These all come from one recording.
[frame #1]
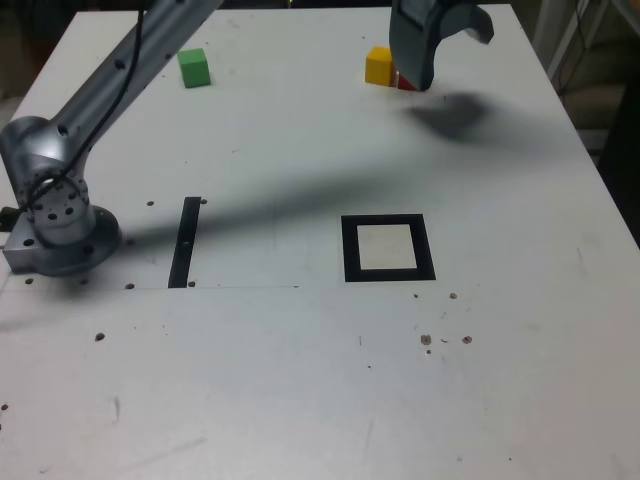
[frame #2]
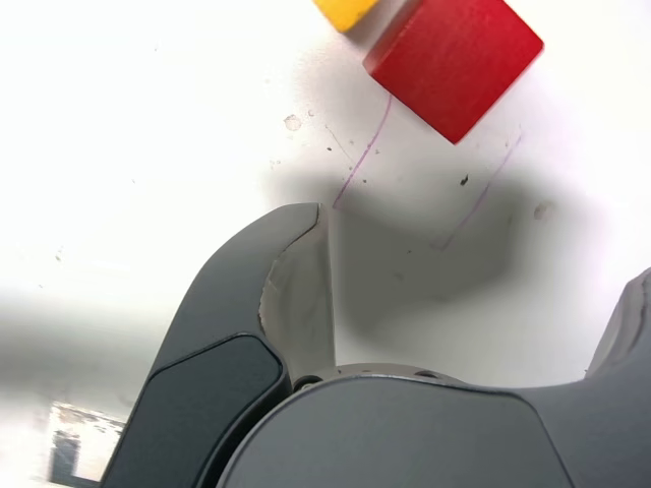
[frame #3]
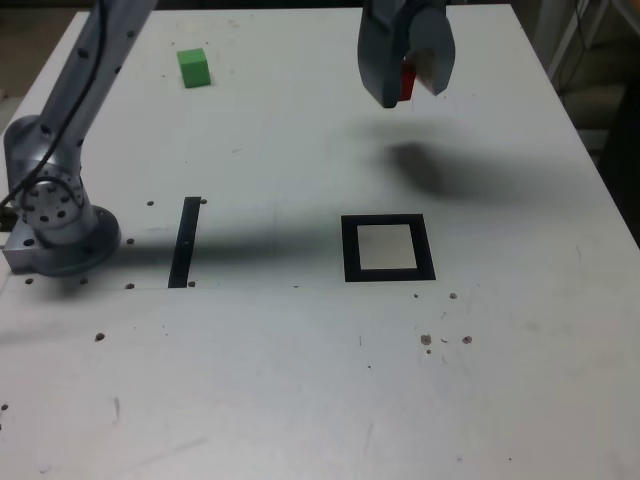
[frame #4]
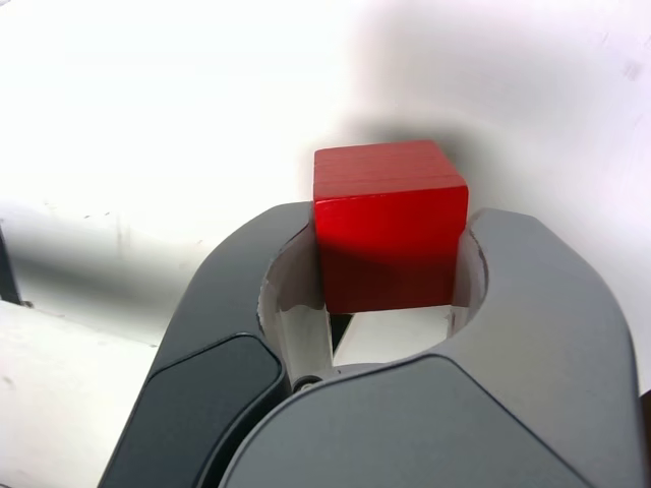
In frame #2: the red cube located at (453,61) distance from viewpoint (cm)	12.4
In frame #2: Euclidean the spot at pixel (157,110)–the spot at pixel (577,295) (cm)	23.7
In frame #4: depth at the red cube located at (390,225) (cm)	10.3
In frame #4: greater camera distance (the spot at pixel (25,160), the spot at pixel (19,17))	spot at pixel (25,160)
